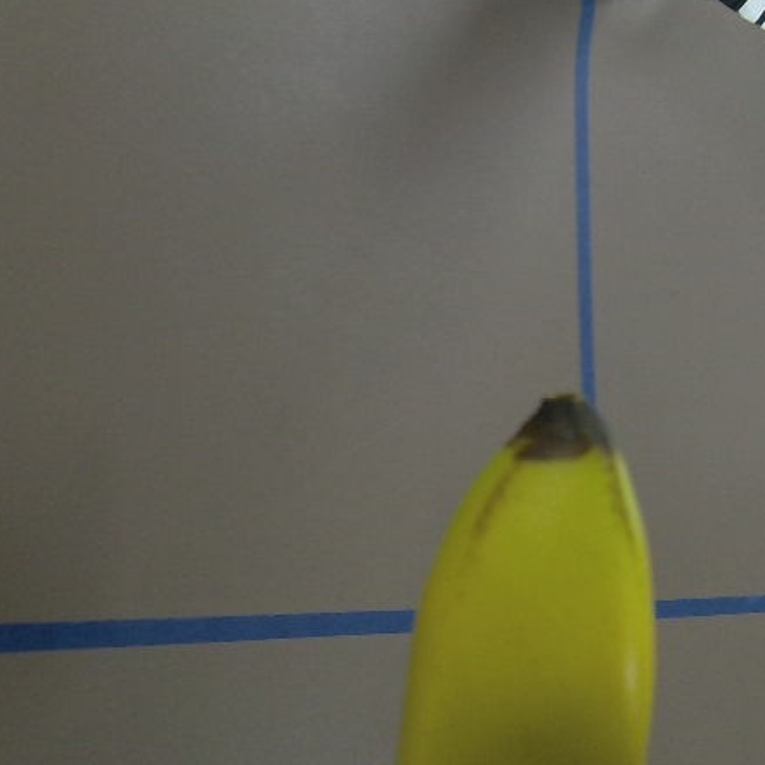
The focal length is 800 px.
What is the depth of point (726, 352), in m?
0.47
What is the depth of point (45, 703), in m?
0.28
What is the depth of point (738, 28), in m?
0.51
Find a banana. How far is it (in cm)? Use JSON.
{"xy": [528, 701], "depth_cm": 11.6}
